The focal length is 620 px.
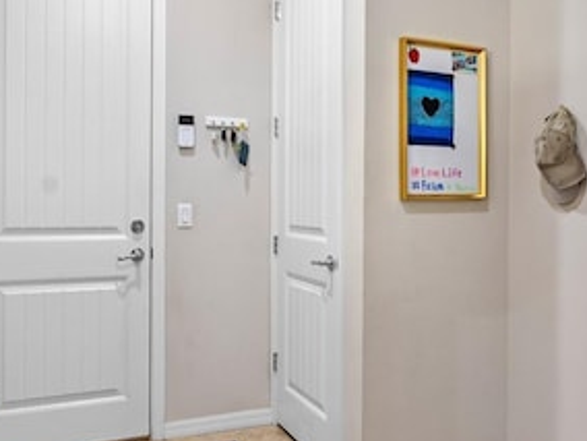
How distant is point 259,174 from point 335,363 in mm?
1128

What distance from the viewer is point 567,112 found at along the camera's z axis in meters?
2.33

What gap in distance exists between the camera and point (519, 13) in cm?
259

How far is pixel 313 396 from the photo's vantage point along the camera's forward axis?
289 centimetres

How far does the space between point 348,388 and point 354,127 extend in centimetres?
105

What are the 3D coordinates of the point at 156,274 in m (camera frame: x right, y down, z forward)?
(-0.67, 0.26, 3.10)

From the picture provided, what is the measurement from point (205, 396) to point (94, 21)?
1920 mm

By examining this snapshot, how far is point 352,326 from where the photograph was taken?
2495 mm

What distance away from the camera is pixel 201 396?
10.5 feet

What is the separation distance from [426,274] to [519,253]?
1.44ft

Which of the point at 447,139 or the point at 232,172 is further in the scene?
the point at 232,172

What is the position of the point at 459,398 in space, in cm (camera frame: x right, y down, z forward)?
(70, 74, 260)

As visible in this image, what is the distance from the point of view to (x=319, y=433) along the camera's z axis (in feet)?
9.18

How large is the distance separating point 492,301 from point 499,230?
30 centimetres

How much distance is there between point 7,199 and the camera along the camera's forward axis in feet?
9.43

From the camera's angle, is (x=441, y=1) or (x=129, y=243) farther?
(x=129, y=243)

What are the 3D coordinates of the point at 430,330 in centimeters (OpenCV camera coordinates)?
(57, 45, 254)

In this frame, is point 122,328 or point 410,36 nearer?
point 410,36

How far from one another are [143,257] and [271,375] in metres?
0.92

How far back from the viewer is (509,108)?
265 cm

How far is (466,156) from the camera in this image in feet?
8.47
